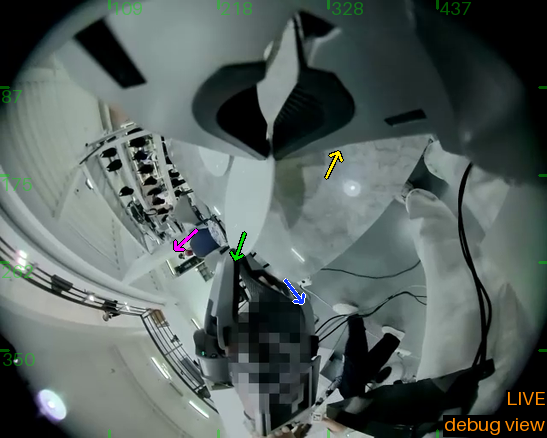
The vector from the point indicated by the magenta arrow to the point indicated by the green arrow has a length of 2.664 m.
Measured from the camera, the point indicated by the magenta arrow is 2.108 m away.
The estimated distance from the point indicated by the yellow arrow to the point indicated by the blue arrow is 0.152 m.
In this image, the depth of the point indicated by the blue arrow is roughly 0.117 m.
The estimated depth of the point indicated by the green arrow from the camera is 0.150 m.
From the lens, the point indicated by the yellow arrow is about 0.106 m away.
